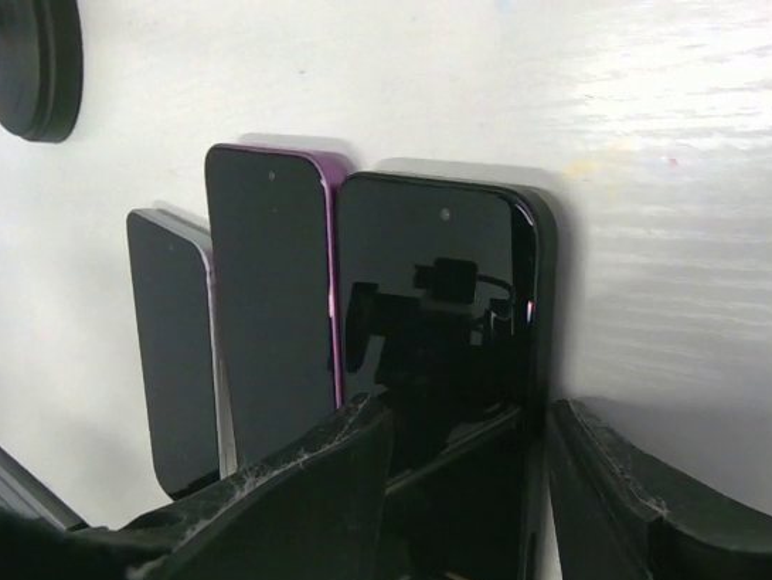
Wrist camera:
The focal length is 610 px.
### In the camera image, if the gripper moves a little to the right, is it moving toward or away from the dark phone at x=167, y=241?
Away from

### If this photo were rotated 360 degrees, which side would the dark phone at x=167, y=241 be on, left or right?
Left

